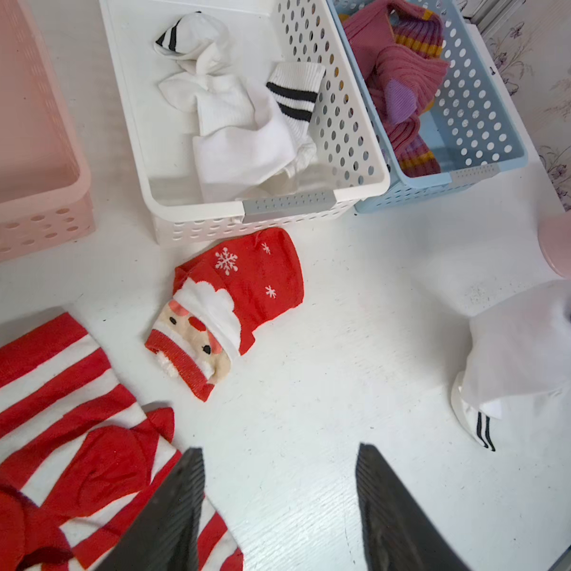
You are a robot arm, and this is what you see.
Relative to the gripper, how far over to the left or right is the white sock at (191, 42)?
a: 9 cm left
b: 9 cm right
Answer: a
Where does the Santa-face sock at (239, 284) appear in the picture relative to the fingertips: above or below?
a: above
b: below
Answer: a
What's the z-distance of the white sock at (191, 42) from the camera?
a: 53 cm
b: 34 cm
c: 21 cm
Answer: b
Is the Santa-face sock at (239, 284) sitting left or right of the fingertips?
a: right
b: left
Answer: b
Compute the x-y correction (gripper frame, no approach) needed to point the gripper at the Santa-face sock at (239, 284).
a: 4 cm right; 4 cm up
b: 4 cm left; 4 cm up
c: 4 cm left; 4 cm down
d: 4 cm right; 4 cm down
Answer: c
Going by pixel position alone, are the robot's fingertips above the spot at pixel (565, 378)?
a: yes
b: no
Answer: b
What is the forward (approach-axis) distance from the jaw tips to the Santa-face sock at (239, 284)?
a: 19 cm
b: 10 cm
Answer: a
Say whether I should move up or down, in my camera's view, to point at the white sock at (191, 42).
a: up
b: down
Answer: a
